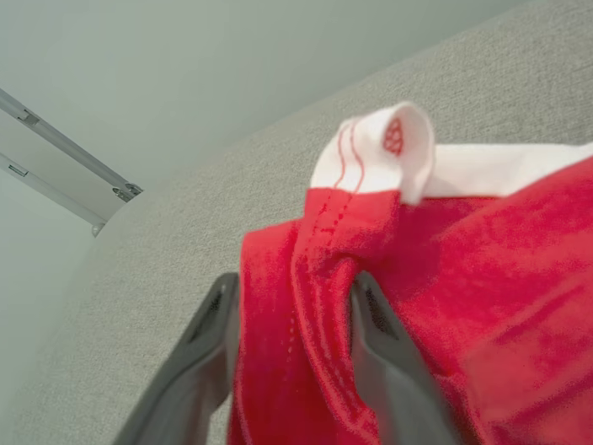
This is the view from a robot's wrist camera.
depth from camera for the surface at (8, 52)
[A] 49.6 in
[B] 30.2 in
[B]
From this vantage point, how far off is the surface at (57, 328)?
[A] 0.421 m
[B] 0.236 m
[A]
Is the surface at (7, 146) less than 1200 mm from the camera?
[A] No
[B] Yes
[B]
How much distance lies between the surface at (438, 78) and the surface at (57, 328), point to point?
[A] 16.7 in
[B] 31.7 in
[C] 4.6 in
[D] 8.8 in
[A]
